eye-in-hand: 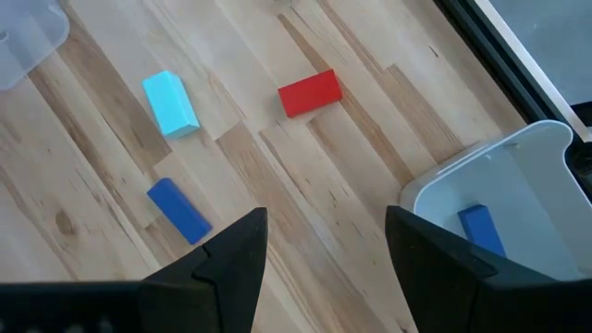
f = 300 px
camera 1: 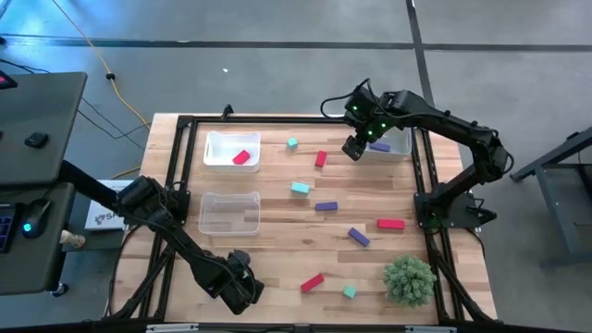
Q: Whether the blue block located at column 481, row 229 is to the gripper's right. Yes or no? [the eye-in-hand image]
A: Yes.
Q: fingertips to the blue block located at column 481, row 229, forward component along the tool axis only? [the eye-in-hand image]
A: 163 millimeters.
